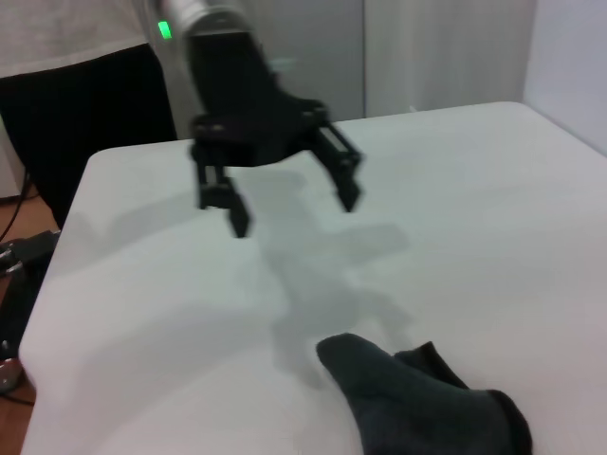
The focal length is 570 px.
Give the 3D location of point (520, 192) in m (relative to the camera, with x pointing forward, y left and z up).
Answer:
(0.583, -0.212, 0.037)

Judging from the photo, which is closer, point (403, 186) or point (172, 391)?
point (172, 391)

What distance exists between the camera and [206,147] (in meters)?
0.342

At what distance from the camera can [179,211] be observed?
584mm

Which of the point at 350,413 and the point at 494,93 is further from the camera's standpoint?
the point at 494,93

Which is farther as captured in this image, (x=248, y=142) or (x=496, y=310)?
(x=496, y=310)

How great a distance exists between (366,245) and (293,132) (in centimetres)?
18.9

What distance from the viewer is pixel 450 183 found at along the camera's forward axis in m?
0.605

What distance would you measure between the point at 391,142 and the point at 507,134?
14.3 centimetres

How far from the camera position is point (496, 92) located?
3.498 feet

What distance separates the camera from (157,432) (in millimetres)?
354

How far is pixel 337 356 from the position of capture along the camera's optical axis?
378mm

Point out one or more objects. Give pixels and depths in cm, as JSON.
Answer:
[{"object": "dark rumpled mound", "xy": [417, 404], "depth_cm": 34.1}, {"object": "worktop", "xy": [455, 228], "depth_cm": 53.2}]

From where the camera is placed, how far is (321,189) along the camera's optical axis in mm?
609

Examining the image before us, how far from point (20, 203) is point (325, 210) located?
5.266 ft

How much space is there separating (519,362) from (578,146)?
0.375 metres

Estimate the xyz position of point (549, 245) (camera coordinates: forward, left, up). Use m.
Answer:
(0.502, -0.208, -0.015)

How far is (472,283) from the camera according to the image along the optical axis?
0.462 m
